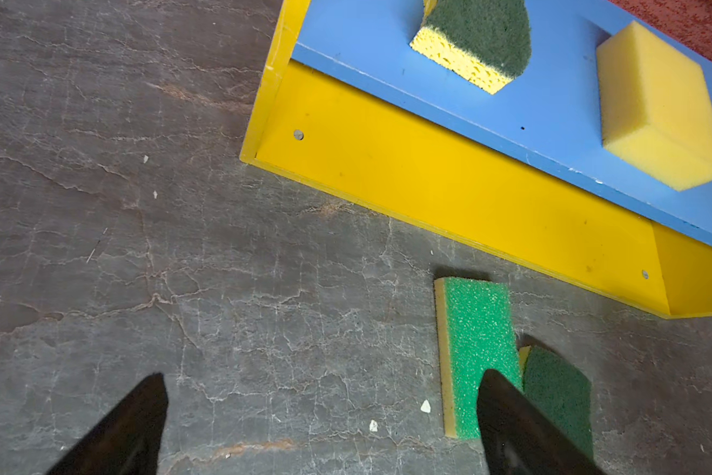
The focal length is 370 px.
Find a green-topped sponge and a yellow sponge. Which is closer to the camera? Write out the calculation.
Green-topped sponge: pixel (558, 388), depth ≈ 31.1 cm
Yellow sponge: pixel (655, 102), depth ≈ 24.0 cm
Depths: 24.0 < 31.1
Closer: yellow sponge
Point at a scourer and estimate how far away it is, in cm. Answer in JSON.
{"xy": [475, 30], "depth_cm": 21.6}
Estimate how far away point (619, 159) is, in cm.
25.6
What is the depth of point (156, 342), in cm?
24.8
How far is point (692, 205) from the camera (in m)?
0.27
